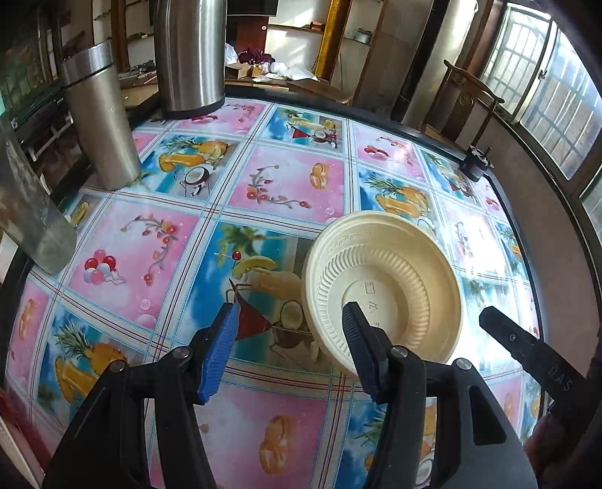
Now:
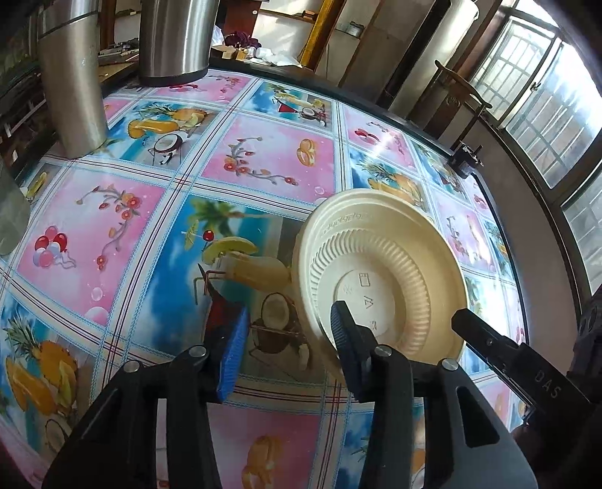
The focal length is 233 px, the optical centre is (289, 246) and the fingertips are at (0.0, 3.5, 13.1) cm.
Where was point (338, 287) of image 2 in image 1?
[345, 295]
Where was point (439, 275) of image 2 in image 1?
[437, 281]
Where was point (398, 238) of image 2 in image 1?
[400, 251]
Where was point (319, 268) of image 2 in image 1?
[329, 279]
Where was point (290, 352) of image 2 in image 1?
[303, 348]
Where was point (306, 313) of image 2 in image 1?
[312, 316]
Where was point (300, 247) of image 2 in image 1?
[305, 265]
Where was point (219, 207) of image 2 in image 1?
[244, 231]
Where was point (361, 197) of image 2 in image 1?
[363, 218]
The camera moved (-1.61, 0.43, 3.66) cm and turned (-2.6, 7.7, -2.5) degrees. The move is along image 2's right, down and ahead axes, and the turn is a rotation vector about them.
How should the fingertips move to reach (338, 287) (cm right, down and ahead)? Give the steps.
Same point in image 1: (345, 295)
Lens distortion: small
Corrected for the turn = (345, 295) rotated by (2.6, -7.7, 2.5) degrees = (311, 285)
Shift in x = 311 - 338 = -27 px
Pixels from centre = 311 - 289 = 22 px
Depth = (focal length * move right - pixels from centre * move ahead) / shift = (233 * (-1.61) - 22 * 3.66) / (-27) = (-375.13 - 80.52) / (-27) = -455.65 / (-27) = 16.9 cm
Right of the camera = (x - centre x) * depth / focal length = (338 - 289) * 16.9 / 233 = 3.6 cm
Down from the camera = (y - centre y) * depth / focal length = (287 - 246) * 16.9 / 233 = 3.0 cm
Offset = (right, down, depth) - fingertips = (3.6, 3.0, 16.9) - (0.0, 3.5, 13.1) = (3.6, -0.5, 3.8) cm
If I closed now, would that point be between the fingertips? no
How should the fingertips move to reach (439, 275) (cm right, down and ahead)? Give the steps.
Same point in image 1: (437, 281)
Lens distortion: significant, but it mostly cancels in the depth
Corrected for the turn = (437, 281) rotated by (2.6, -7.7, 2.5) degrees = (394, 273)
Shift in x = 394 - 439 = -45 px
Pixels from centre = 394 - 289 = 105 px
Depth = (focal length * move right - pixels from centre * move ahead) / shift = (233 * (-1.61) - 105 * 3.66) / (-45) = (-375.13 - 384.3) / (-45) = -759.43 / (-45) = 16.9 cm
Right of the camera: about 13.0 cm
Down from the camera: about 2.5 cm
Offset = (right, down, depth) - fingertips = (13.0, 2.5, 16.9) - (0.0, 3.5, 13.1) = (13.0, -1.0, 3.8) cm
If I closed now, would that point be between the fingertips? no
